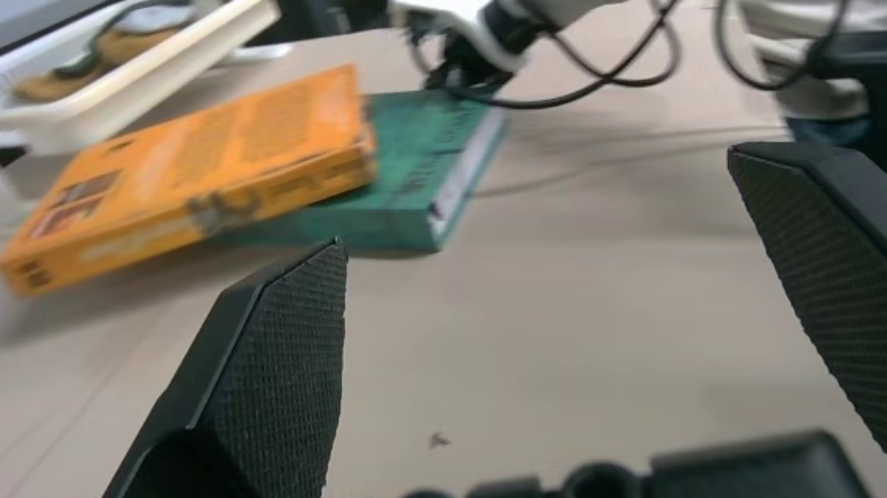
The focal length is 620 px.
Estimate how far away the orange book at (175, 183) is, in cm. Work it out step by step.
True size ≈ 21.9 cm
Endpoints: (14, 237), (364, 121)
Size in pixels = √((364 − 14)² + (237 − 121)²) = 369 px
Distance from the camera = focal length × true size / size in pixels = 620 × 21.9 / 369 = 36.8 cm
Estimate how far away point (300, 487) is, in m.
0.077
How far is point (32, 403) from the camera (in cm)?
31.3
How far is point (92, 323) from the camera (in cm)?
35.9
